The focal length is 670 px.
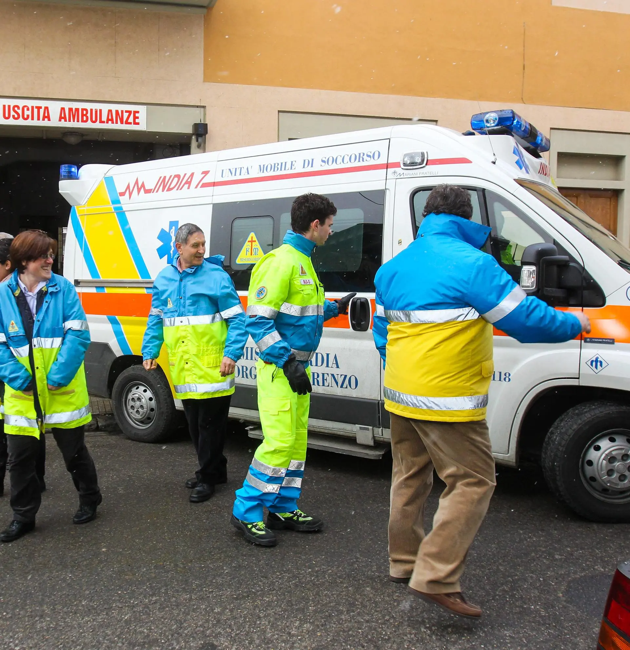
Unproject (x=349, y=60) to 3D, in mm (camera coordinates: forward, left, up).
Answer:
(10305, -526, 4058)

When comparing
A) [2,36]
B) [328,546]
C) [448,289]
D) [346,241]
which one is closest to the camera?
[448,289]

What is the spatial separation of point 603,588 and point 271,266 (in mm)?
2313

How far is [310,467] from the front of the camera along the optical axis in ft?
17.4

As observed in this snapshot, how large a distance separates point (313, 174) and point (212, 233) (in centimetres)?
107

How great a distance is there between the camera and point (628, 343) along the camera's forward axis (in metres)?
3.77

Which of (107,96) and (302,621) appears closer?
(302,621)

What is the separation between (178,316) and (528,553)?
2547 mm

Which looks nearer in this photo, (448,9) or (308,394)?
(308,394)

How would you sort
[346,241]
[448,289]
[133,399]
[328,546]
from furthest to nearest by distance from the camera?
1. [133,399]
2. [346,241]
3. [328,546]
4. [448,289]

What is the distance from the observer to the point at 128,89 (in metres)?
9.93

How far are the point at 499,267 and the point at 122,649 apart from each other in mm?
2163

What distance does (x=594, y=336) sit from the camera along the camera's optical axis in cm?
387

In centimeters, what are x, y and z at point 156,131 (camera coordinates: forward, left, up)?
(1005, 237, 290)

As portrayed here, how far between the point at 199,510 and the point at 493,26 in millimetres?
9259

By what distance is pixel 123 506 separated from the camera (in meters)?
4.43

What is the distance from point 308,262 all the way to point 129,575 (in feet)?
6.19

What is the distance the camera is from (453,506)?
2762 millimetres

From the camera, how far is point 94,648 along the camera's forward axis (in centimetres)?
272

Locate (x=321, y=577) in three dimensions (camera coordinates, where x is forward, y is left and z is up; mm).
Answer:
(3332, -33, -1252)

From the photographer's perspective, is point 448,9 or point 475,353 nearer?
point 475,353

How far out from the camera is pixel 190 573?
3393mm

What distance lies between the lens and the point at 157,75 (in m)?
9.99
